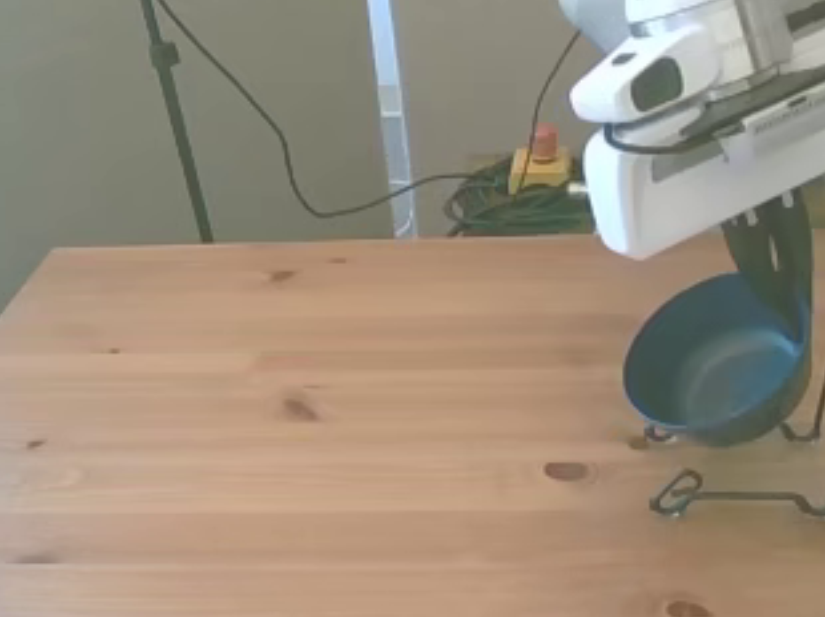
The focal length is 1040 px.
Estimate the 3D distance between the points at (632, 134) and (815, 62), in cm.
12.9
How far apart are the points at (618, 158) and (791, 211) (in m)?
0.13
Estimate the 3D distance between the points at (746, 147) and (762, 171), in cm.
1.8
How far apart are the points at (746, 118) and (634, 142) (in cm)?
7.9
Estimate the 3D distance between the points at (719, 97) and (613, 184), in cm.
8.1
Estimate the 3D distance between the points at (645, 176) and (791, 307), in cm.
13.6
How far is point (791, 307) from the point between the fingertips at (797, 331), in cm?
2.5
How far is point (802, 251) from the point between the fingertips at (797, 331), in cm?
5.5
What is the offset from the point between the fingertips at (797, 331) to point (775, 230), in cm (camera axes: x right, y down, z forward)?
-2.2, -6.2, -3.2
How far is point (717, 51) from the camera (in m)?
0.57
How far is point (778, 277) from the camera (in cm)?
64.4
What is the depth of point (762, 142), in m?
0.61
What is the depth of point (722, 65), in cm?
57.2
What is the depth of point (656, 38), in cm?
58.2
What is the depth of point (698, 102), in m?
0.59
